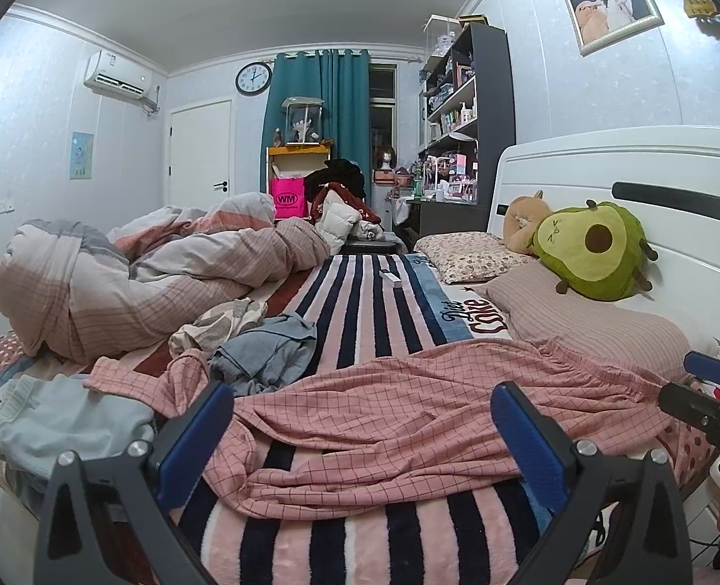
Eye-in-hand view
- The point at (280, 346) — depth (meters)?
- 0.515 m
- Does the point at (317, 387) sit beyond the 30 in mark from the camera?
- no
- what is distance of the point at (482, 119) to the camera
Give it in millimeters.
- 1441 mm
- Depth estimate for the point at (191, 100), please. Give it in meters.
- 2.629 m
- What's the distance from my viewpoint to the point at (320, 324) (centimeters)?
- 74.8 cm
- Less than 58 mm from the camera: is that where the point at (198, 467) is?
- no
